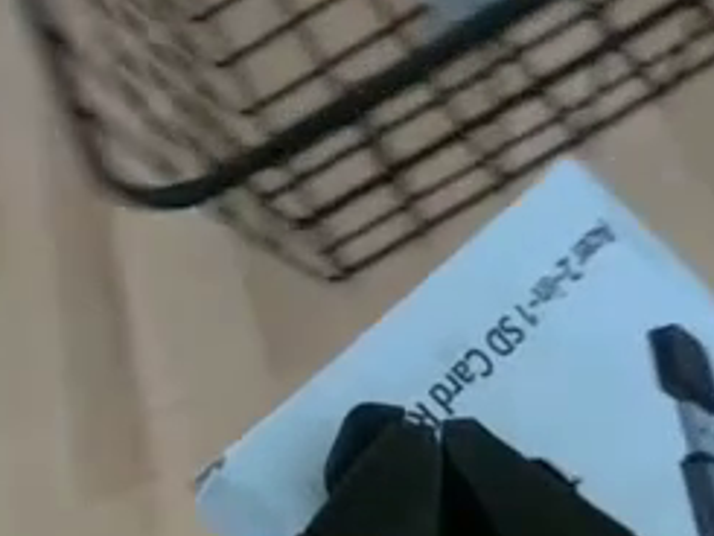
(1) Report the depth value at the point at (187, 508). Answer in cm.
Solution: Roughly 28.8 cm.
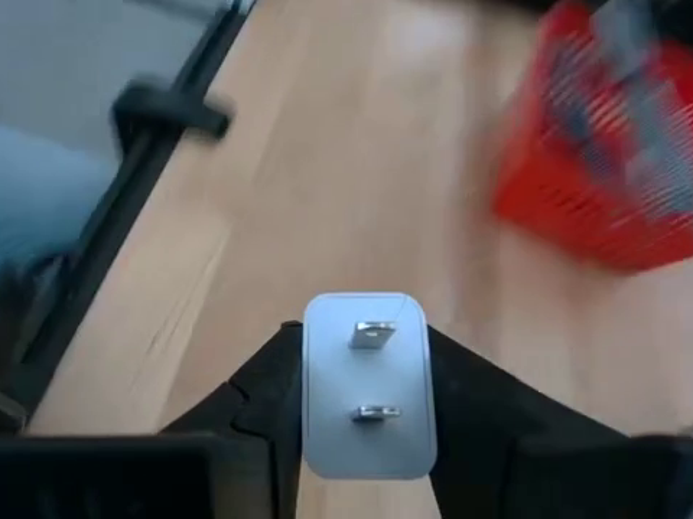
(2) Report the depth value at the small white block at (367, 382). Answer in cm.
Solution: Roughly 8.9 cm.
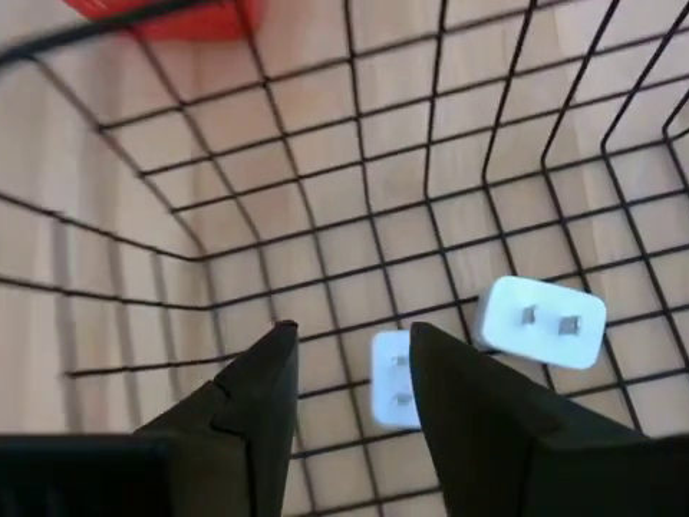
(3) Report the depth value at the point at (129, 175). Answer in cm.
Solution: Roughly 24.2 cm.
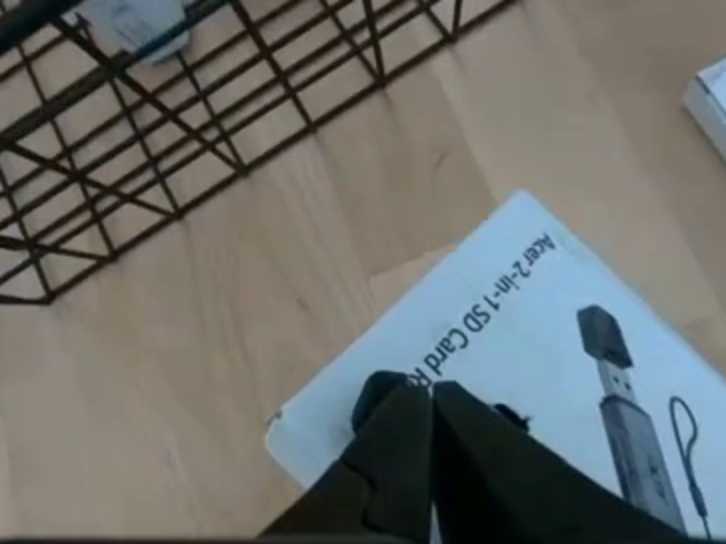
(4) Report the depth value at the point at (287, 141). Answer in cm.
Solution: Roughly 22.9 cm.
